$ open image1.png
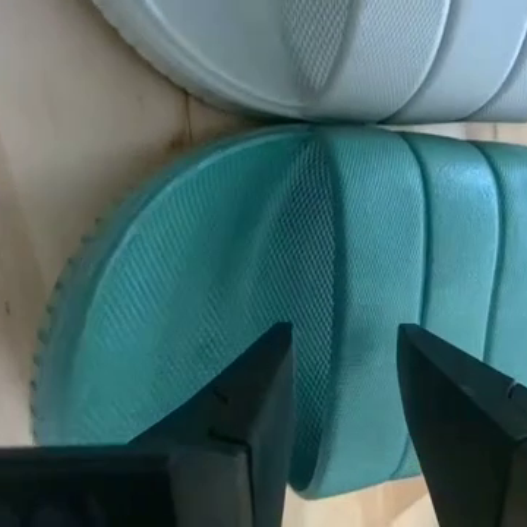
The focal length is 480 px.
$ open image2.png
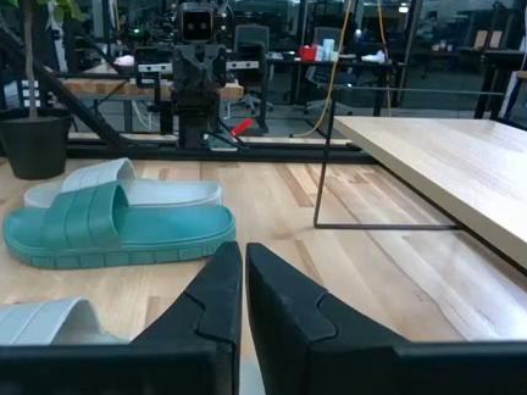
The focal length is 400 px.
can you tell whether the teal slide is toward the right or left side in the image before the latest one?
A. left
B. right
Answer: B
